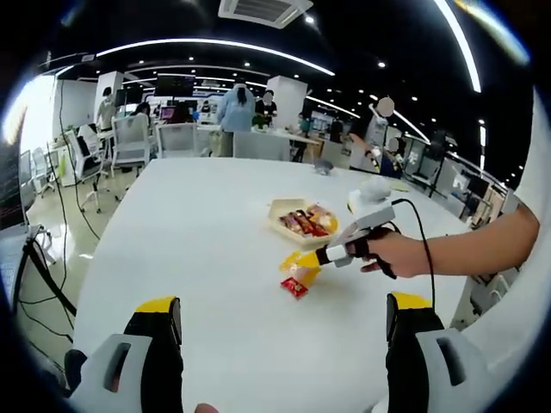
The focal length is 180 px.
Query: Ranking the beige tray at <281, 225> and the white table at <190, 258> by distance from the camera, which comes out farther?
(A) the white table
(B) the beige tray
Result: (B)
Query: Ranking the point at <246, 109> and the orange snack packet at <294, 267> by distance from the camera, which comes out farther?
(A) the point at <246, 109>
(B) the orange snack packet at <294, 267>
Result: (A)
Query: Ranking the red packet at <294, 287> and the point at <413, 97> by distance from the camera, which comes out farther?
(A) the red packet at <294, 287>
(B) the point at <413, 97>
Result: (B)
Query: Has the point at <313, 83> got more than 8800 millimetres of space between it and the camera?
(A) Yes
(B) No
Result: (B)
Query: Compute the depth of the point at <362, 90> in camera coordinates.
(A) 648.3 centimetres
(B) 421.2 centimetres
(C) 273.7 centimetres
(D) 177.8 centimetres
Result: (B)
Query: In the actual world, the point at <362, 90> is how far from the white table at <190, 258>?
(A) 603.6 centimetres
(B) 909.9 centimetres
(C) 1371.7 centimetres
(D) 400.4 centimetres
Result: (A)
